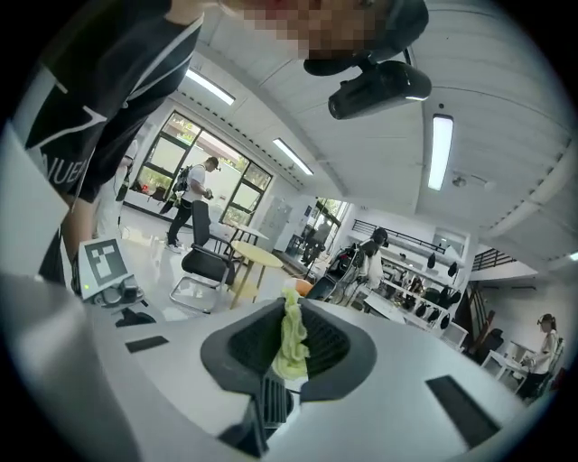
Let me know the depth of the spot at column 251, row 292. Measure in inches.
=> Maybe 59.1 in.
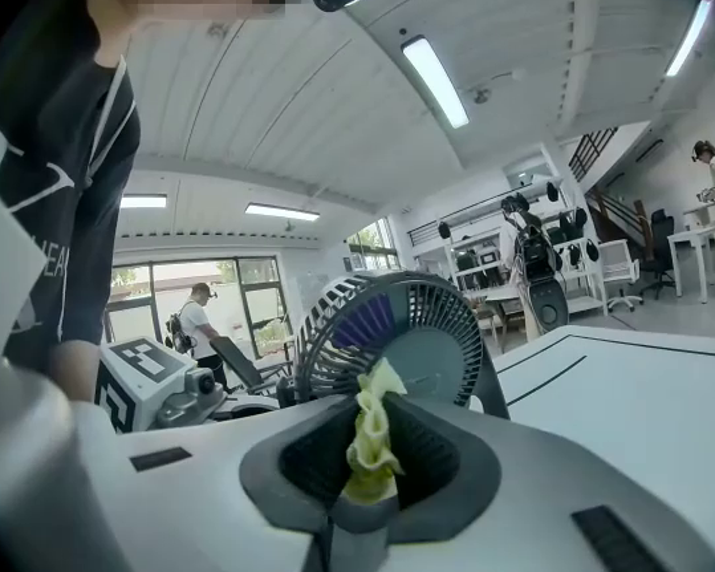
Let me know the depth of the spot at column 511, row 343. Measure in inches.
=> Maybe 79.3 in.
